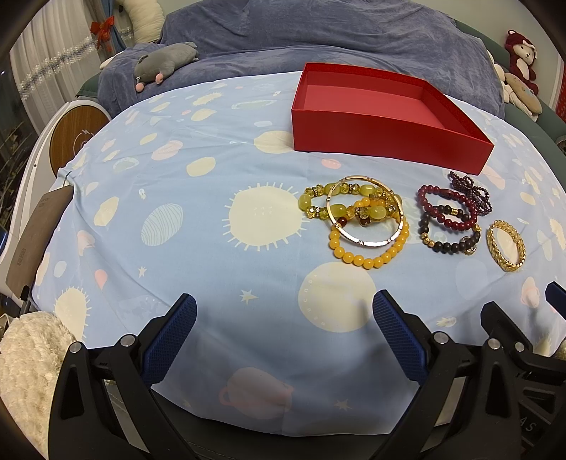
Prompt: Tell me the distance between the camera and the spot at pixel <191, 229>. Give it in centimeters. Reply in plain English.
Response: Approximately 17.3 cm.

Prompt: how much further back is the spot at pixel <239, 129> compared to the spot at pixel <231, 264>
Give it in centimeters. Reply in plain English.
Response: 11.1 cm.

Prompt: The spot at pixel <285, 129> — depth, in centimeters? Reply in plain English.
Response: 25.2 cm or so.

